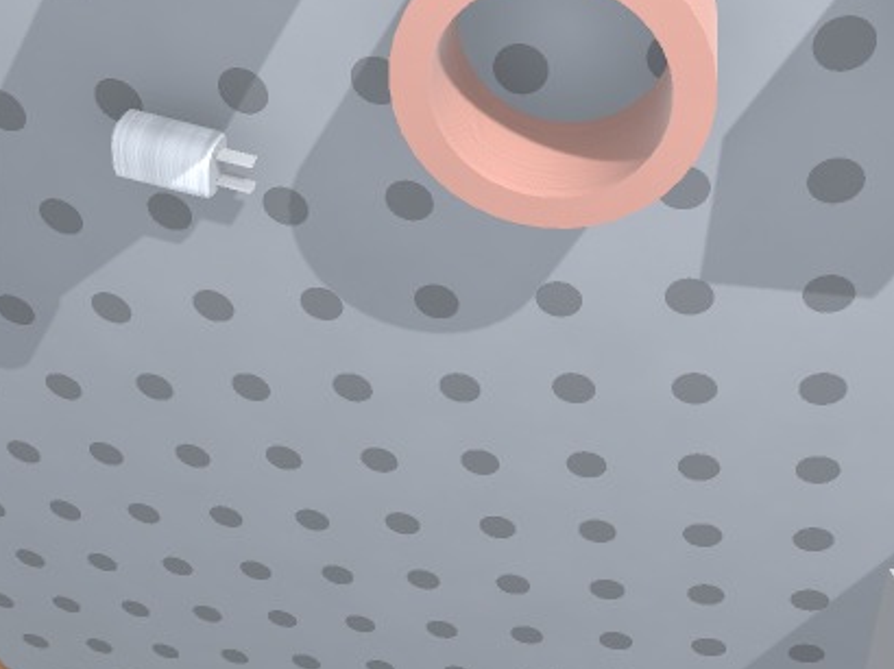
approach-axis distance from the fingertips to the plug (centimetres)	29.2
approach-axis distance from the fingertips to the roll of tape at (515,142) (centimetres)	26.3
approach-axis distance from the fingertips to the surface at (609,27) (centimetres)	26.6
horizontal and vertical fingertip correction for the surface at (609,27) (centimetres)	right: 6.3 and up: 1.5
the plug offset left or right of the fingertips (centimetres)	left: 9.8
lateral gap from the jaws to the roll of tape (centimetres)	right: 3.1
